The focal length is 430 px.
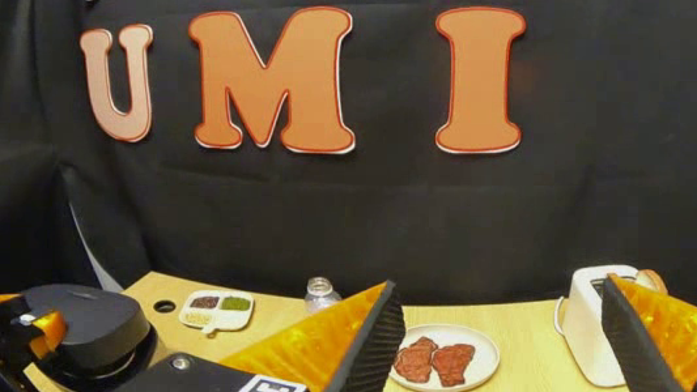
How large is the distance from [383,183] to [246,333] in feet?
1.523

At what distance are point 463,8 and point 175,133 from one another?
69.8cm

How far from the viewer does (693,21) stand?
535 mm

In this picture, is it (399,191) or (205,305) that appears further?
(205,305)

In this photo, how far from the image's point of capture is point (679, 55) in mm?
572

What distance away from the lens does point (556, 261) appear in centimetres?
80.2

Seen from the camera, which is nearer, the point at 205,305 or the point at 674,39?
the point at 674,39

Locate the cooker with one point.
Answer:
[86,327]

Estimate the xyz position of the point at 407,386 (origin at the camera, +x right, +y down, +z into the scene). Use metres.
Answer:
(0.062, 0.355, 0.615)

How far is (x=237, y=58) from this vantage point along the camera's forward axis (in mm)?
790

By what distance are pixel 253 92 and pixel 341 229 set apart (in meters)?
0.360

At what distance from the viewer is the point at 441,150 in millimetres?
764

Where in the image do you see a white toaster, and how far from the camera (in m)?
(590, 327), 0.509 m

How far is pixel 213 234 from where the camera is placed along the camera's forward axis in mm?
975

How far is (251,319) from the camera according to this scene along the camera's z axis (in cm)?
86.2

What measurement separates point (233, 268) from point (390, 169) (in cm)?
50.4

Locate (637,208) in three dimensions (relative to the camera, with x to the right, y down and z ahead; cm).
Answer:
(58.5, 5.9, 71.4)

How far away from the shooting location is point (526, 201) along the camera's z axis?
0.764 metres

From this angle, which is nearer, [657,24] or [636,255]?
[657,24]
